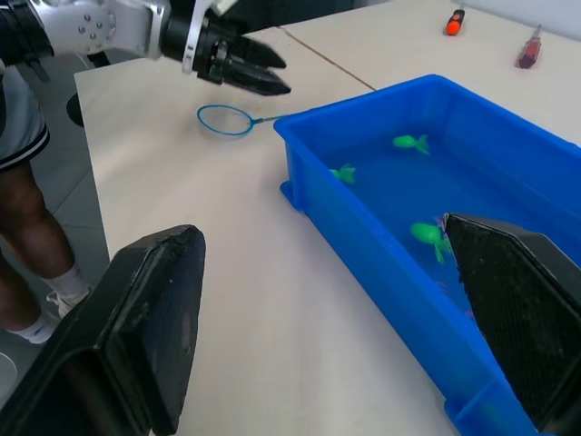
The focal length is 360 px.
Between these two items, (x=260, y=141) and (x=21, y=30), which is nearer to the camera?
(x=21, y=30)

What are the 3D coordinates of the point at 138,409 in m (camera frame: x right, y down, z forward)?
(-0.026, 0.033, 0.061)

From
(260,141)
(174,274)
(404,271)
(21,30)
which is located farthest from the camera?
(260,141)

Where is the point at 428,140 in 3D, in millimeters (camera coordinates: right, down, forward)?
(148, -81, 388)

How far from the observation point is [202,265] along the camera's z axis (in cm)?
9.6

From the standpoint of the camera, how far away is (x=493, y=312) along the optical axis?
7.7 cm

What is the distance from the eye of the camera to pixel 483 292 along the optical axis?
3.22 inches

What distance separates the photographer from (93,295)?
0.060m

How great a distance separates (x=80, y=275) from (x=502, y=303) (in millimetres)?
1092

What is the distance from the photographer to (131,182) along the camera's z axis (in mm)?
391

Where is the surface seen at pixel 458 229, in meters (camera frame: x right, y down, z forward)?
(0.044, 0.004, 0.094)

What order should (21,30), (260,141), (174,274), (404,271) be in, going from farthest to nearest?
(260,141) → (21,30) → (404,271) → (174,274)

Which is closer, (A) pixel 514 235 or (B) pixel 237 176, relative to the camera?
(A) pixel 514 235

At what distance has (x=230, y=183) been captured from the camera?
0.379m

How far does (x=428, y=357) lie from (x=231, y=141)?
0.317 m

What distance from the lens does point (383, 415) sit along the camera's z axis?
0.711 ft

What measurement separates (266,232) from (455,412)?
19.4 cm

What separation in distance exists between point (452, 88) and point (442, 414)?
0.975ft

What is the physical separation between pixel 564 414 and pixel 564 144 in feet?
0.983

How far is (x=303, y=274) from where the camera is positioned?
0.293 meters

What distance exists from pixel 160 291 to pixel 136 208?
32.9 cm

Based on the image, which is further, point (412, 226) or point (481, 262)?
point (412, 226)

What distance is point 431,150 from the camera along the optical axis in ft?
1.244
